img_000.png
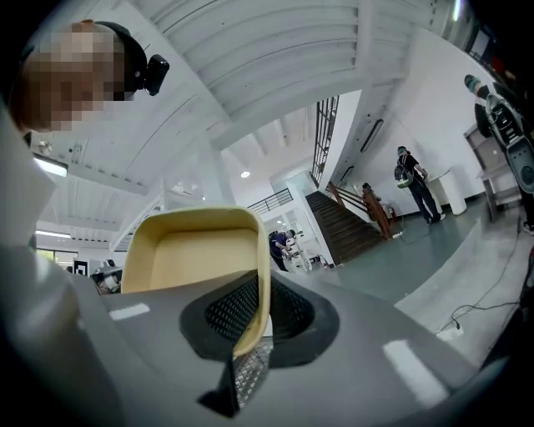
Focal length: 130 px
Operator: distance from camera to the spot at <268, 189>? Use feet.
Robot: Its depth is about 26.1 ft.
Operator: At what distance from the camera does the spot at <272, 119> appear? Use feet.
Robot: I'd estimate 4.9 ft.
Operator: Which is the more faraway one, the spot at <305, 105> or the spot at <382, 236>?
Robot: The spot at <382, 236> is further.
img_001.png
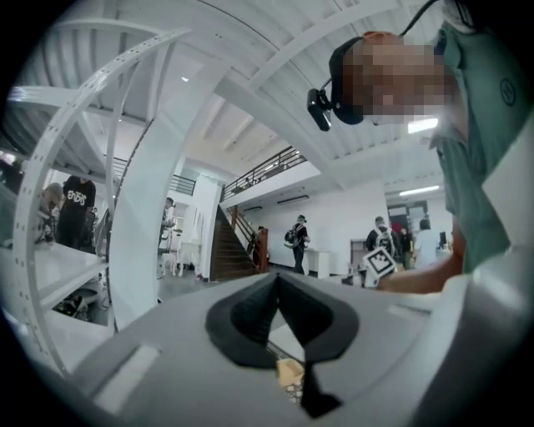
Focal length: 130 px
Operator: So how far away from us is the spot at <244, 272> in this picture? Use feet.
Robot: 10.2 ft from the camera.
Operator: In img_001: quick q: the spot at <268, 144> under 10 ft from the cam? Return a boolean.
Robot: False
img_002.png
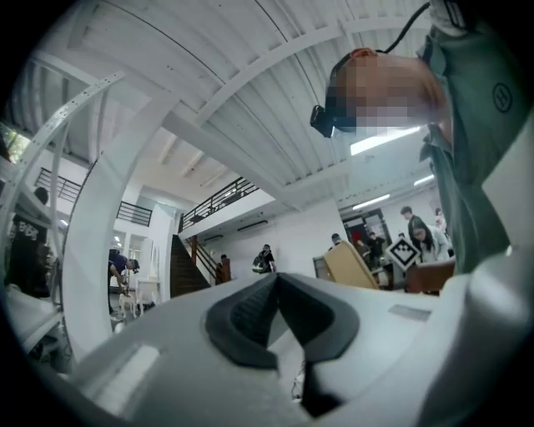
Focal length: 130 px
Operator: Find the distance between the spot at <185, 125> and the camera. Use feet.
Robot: 3.5 ft.
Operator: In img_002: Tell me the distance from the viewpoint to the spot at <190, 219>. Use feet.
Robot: Roughly 18.4 ft.
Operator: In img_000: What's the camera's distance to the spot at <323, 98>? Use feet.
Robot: It's roughly 4.4 ft from the lens.
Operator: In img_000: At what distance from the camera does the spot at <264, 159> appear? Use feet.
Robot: Around 26.9 ft.
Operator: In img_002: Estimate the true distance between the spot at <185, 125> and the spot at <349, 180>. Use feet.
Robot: Around 12.3 ft, point to point.
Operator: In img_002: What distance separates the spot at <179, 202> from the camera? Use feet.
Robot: About 21.9 ft from the camera.
